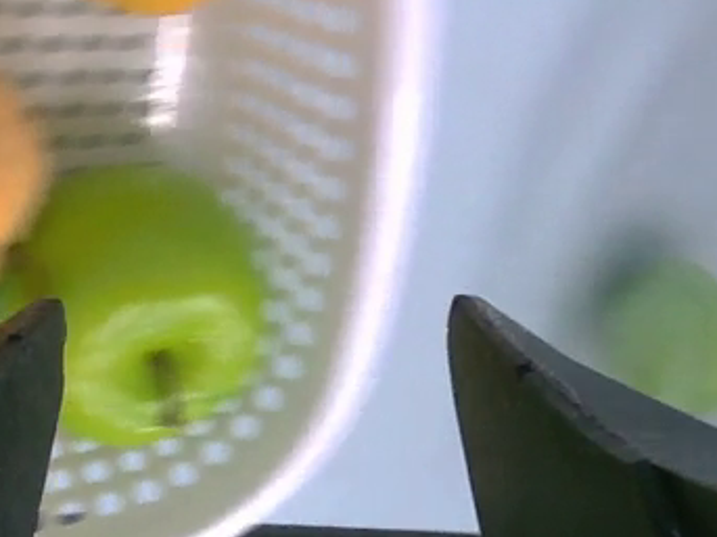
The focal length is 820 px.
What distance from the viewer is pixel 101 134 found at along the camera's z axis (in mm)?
253

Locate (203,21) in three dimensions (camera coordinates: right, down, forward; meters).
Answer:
(-0.049, -0.078, 0.248)

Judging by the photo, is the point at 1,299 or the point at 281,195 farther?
the point at 281,195

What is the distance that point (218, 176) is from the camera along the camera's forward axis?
0.879 ft

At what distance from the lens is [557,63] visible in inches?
12.95

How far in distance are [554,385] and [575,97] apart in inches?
10.20

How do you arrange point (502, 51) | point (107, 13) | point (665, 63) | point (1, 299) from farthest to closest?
point (665, 63) → point (502, 51) → point (107, 13) → point (1, 299)

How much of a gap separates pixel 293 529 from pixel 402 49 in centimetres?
26.4

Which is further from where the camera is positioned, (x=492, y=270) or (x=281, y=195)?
(x=492, y=270)

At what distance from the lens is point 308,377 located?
243 mm

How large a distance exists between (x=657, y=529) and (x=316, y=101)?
0.167 meters

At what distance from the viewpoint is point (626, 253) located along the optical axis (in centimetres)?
39.9

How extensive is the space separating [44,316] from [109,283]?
7.9 cm

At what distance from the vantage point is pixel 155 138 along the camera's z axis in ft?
0.861

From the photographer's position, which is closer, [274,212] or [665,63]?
[274,212]

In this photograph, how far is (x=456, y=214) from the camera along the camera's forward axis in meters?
0.341

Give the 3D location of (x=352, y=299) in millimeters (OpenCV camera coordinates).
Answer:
(-2, 8, 228)

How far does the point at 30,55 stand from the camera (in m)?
0.232

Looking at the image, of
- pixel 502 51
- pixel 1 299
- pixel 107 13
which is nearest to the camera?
pixel 1 299

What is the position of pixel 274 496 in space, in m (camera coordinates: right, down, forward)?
(-0.025, 0.067, 0.246)

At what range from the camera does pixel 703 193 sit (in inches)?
16.01

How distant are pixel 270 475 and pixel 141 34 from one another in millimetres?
140

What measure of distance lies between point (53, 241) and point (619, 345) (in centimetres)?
28.3
